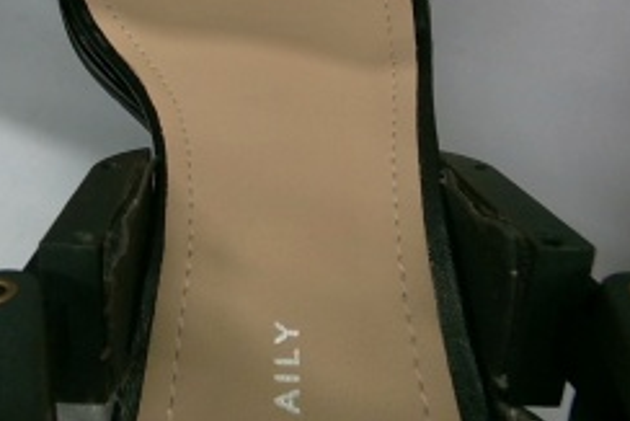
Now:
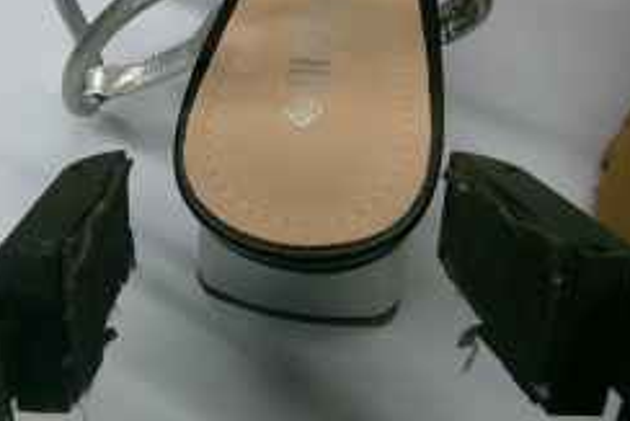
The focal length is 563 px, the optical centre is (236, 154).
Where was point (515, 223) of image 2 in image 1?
on the gripper
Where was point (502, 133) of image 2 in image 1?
hidden
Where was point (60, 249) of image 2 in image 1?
on the gripper
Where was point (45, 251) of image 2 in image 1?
on the gripper
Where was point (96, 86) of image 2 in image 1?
hidden
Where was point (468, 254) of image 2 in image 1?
on the gripper
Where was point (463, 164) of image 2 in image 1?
on the gripper
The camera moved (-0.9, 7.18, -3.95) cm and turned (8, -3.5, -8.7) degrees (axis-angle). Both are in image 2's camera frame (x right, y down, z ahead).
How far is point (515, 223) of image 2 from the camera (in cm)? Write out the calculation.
Same point in image 1: it moves with the camera, so can't triangulate
Depth ~ 7.4 cm
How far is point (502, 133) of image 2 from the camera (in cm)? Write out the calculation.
Same point in image 1: hidden, so can't triangulate
Depth ~ 16.8 cm
